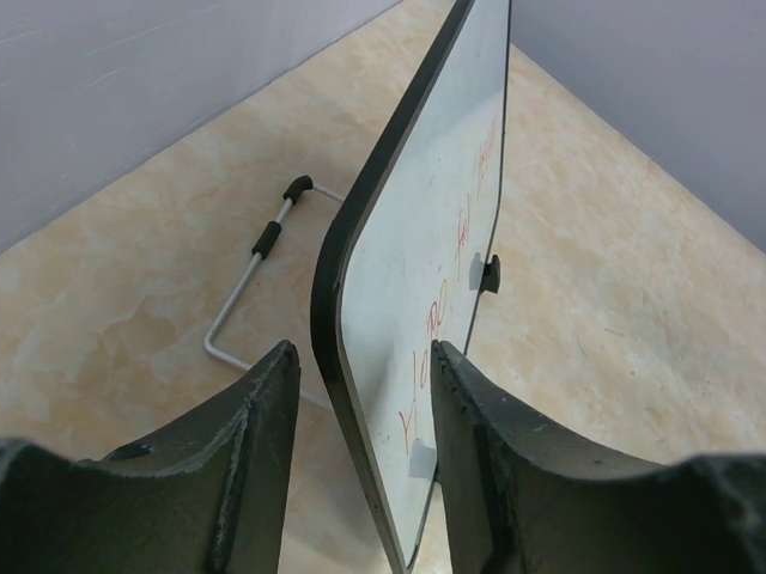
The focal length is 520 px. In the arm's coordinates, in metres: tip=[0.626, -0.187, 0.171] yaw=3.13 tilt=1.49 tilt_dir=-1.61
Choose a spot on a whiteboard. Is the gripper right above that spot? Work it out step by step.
Whiteboard: at (402, 260)
Where the gripper would land: (364, 354)
Offset right in the image ≈ 0.006 m
Offset up in the image ≈ 0.025 m
Image right, in the arm's axes = (cos(yaw), sin(yaw)) = (cos(3.13), sin(3.13)) = (-1.000, 0.012)
Image up, in the arm's axes = (-sin(yaw), cos(yaw)) = (-0.012, -1.000)
Move = offset right × image right + offset up × image up = 0.006 × (-1.000, 0.012) + 0.025 × (-0.012, -1.000) = (-0.006, -0.025) m
New position = tip + move = (0.626, -0.187) + (-0.006, -0.025) = (0.620, -0.212) m
Length of the move = √((-0.006)² + (-0.025)²) = 0.026 m
Lined up (within 0.02 m)? 0.026 ≥ 0.02, so no
